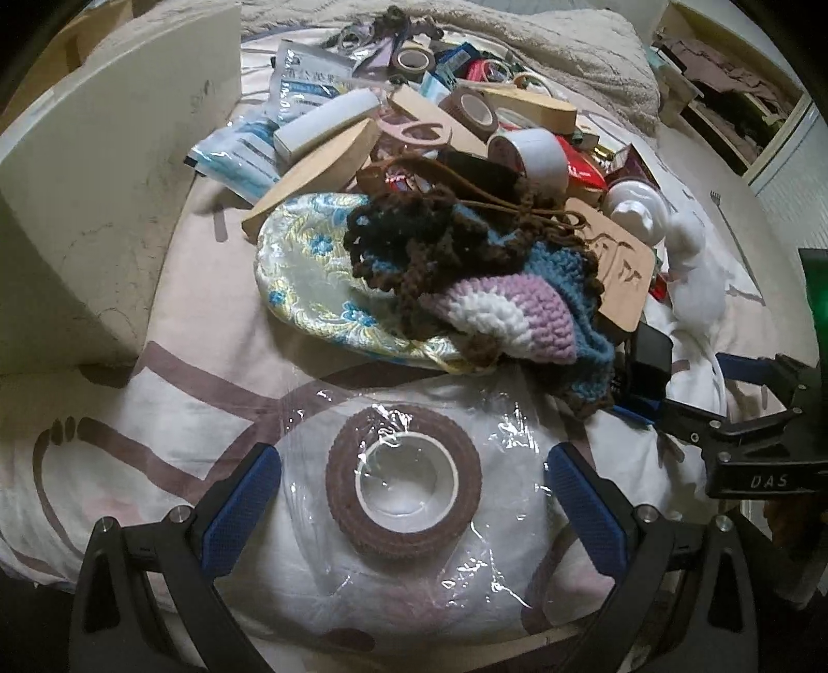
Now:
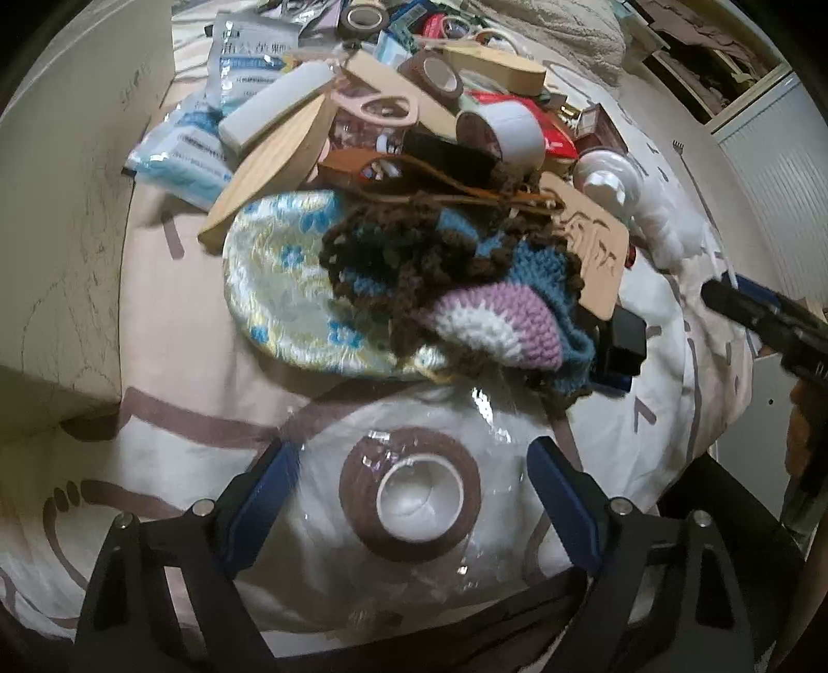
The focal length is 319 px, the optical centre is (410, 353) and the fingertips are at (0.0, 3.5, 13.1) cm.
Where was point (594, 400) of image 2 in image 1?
[616, 426]
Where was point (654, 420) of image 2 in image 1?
[681, 457]
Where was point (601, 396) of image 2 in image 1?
[623, 424]
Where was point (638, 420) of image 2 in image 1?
[663, 454]
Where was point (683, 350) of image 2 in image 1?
[712, 390]
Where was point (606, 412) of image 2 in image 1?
[630, 441]
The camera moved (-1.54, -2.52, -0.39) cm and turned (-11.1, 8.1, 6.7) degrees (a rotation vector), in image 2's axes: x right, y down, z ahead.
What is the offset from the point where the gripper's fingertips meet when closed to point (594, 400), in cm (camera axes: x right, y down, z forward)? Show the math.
In image 1: (616, 426)
Lens distortion: significant, but it mostly cancels in the depth
Corrected for the turn = (616, 426) rotated by (11.1, -8.1, -6.7) degrees = (557, 340)
Disparity in y = 340 - 400 = -60 px
Pixels from centre = 340 - 353 = -13 px
Depth = (focal length * move down - pixels from centre * move ahead) / disparity = (319 * (-2.52) - (-13) * (-0.39)) / (-60) = (-803.88 - 5.07) / (-60) = -808.95 / (-60) = 13.5 cm
Right of the camera ≈ 8.9 cm
Down from the camera ≈ 2.3 cm
Offset = (right, down, depth) - fingertips = (8.9, 2.3, 13.5) - (0.0, 3.5, 13.1) = (8.9, -1.2, 0.4) cm
Would closing now pinch that exact spot? no
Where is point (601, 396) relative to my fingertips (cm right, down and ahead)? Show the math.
In image 1: (623, 424)
Lens distortion: significant, but it mostly cancels in the depth
Corrected for the turn = (623, 424) rotated by (11.1, -8.1, -6.7) degrees = (563, 338)
Disparity in y = 338 - 396 = -58 px
Pixels from centre = 338 - 353 = -15 px
Depth = (focal length * move down - pixels from centre * move ahead) / disparity = (319 * (-2.52) - (-15) * (-0.39)) / (-58) = (-803.88 - 5.85) / (-58) = -809.73 / (-58) = 14.0 cm
Right of the camera ≈ 9.6 cm
Down from the camera ≈ 2.2 cm
Offset = (right, down, depth) - fingertips = (9.6, 2.2, 14.0) - (0.0, 3.5, 13.1) = (9.6, -1.3, 0.9) cm
Would closing now pinch that exact spot? no
